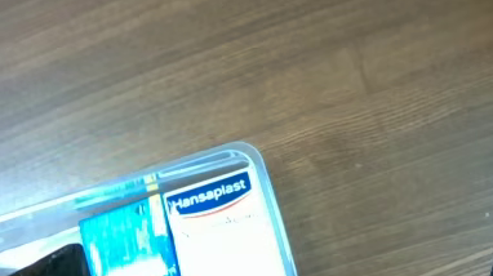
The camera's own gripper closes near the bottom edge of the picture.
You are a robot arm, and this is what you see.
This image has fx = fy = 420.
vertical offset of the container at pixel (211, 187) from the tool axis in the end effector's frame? 129mm down
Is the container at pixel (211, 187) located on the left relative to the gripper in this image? yes
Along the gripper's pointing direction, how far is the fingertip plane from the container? 218mm
